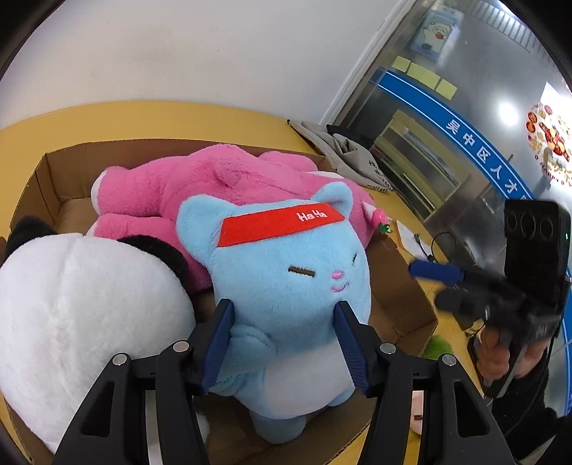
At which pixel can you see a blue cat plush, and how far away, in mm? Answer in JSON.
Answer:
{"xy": [286, 283], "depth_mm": 109}

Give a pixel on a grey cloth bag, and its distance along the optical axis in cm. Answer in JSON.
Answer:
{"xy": [342, 150], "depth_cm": 65.0}

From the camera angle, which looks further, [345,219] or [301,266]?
[345,219]

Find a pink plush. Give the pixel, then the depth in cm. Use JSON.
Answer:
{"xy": [186, 189], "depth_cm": 17.0}

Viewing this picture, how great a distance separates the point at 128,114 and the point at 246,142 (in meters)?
0.327

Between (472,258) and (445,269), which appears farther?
(472,258)

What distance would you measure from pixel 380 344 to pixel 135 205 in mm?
226

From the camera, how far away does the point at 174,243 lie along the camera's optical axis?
165 mm

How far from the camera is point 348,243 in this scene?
132 millimetres

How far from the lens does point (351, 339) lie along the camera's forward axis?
87 mm

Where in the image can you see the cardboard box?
(50, 167)

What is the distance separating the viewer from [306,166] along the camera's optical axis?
0.317 metres

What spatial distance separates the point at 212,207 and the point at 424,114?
3.082 feet

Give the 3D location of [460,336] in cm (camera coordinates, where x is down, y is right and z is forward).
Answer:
(23.9, 47.2, 40.7)

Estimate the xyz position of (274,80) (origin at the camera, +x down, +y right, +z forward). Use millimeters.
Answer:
(-585, -32, 616)

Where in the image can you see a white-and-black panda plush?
[82, 308]

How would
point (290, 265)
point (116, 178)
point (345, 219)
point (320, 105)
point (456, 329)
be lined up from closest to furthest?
1. point (290, 265)
2. point (345, 219)
3. point (116, 178)
4. point (456, 329)
5. point (320, 105)

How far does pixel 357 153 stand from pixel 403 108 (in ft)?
1.413

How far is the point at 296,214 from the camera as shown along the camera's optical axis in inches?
5.02

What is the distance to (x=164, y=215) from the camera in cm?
18.2

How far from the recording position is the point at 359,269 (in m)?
0.132

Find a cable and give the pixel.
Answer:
(422,248)

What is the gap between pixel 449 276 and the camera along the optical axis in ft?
0.516
